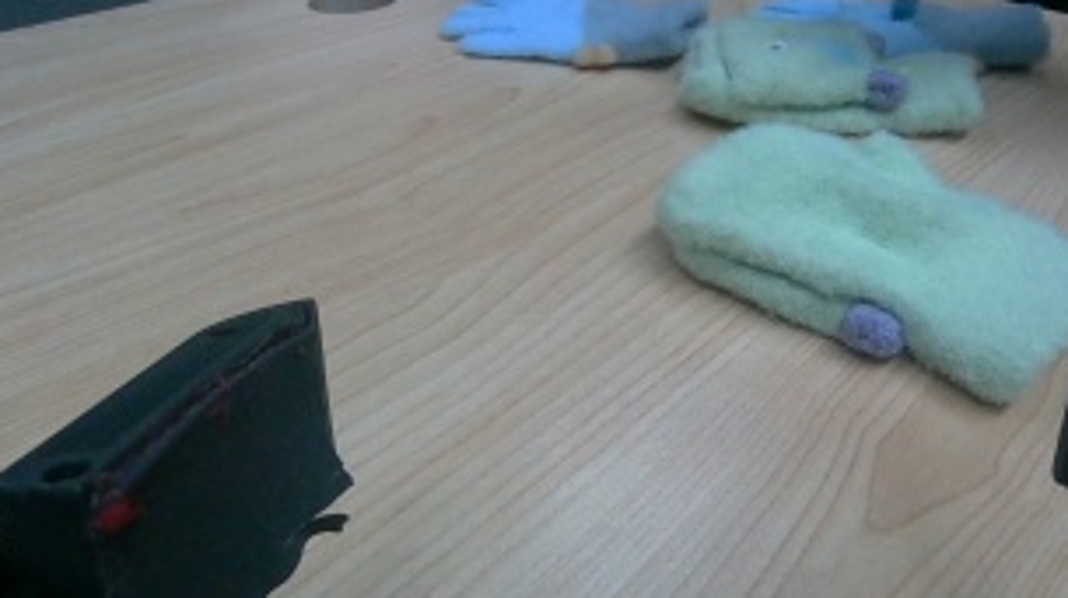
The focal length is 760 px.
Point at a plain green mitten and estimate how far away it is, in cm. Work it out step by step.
Pixel: (775, 71)
Endpoints: (686, 61), (979, 92)
Size in the image = √((979 - 686)² + (92 - 61)²) = 295 px
Real size ≈ 11.2 cm
Distance from the camera = focal length × real size / size in the image = 760 × 11.2 / 295 = 28.9 cm
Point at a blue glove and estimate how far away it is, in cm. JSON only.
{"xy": [583, 29], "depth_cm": 35.5}
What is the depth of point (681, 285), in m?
0.215
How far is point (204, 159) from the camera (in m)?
0.276
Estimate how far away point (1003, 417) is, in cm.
17.5
